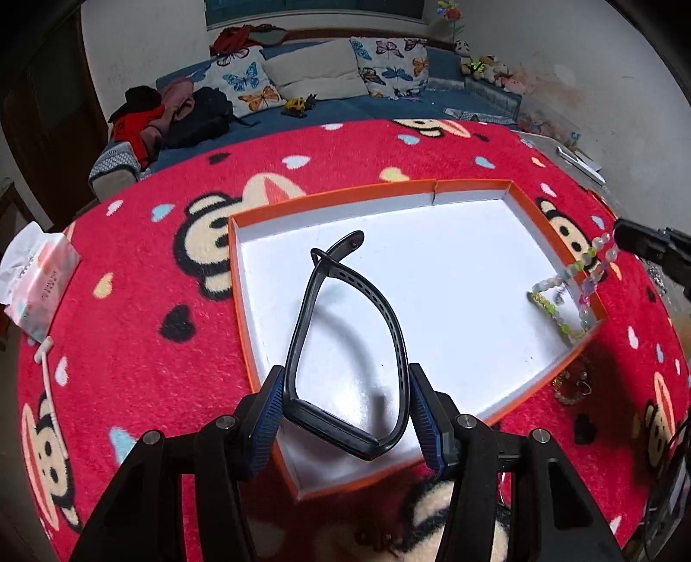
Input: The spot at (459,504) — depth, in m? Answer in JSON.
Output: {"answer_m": 0.045}
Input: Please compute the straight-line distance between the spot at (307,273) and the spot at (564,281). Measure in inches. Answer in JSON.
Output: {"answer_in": 10.1}
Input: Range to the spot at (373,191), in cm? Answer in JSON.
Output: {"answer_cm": 21.2}
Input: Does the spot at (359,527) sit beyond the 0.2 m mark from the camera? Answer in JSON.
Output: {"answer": false}
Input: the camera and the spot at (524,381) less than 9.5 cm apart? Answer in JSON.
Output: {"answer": false}
